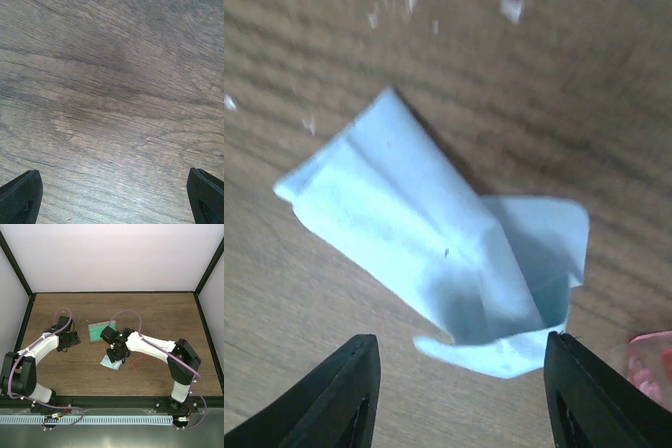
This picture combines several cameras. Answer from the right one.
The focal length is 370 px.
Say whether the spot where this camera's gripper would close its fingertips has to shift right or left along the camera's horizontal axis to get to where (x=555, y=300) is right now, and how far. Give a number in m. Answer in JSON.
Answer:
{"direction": "right", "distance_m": 0.042}

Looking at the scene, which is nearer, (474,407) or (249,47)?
(249,47)

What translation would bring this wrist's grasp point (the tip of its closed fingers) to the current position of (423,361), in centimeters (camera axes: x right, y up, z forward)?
(-1.6, -3.2, 8.1)

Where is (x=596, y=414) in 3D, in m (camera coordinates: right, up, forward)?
(0.026, -0.033, 0.063)

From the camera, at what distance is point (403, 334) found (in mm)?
173

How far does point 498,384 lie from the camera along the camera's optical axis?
176 mm

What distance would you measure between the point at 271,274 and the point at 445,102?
11.2 cm

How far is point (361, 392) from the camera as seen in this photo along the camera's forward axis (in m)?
0.081

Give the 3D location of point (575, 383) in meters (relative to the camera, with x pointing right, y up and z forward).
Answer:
(0.026, -0.032, 0.073)

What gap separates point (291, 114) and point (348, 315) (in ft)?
0.302

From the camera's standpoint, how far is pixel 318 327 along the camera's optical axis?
0.176 meters

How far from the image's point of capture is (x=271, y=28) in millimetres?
138

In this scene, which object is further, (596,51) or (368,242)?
(368,242)

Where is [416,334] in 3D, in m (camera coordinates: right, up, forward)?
(-0.015, -0.052, 0.172)

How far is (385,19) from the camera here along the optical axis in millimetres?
134

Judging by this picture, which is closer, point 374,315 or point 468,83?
point 468,83

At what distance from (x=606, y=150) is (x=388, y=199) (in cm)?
8.9

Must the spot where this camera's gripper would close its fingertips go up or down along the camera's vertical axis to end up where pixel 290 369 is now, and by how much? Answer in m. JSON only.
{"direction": "down", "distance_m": 0.039}

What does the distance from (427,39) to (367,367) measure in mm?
114

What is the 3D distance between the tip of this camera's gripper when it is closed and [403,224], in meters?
0.072

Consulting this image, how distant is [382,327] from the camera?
173 mm

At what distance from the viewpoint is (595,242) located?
0.496 feet

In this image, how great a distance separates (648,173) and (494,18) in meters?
0.084

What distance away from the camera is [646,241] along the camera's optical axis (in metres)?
0.149

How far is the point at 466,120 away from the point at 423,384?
0.417 ft
